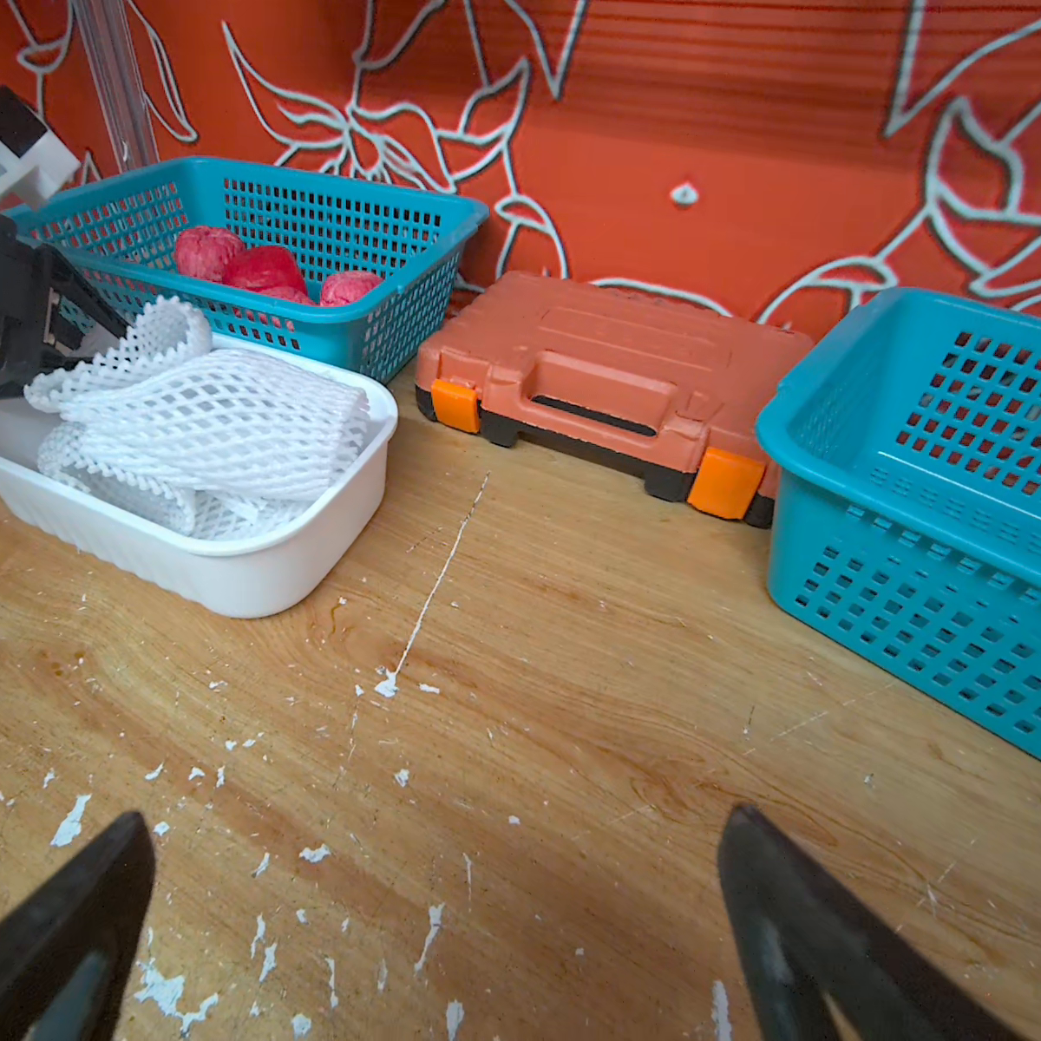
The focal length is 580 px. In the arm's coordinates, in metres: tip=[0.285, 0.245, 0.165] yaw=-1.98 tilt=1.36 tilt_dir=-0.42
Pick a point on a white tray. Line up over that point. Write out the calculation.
White tray: at (201, 568)
Spot straight below the gripper: below the picture
Error right in the picture ≈ -0.115 m
Error up in the picture ≈ 0.162 m
Picture right, in the arm's axes = (cos(yaw), sin(yaw)) = (cos(-1.98), sin(-1.98)) = (-0.398, -0.917)
Picture up, in the arm's axes = (-sin(yaw), cos(yaw)) = (0.917, -0.398)
Move = error right × picture right + error up × picture up = -0.115 × (-0.398, -0.917) + 0.162 × (0.917, -0.398) = (0.194, 0.041) m
New position = tip + move = (0.285, 0.245) + (0.194, 0.041) = (0.479, 0.286) m
Length of the move = √(0.194² + 0.041²) = 0.198 m
Lined up before the move (within 0.02 m)? 0.198 ≥ 0.02, so no
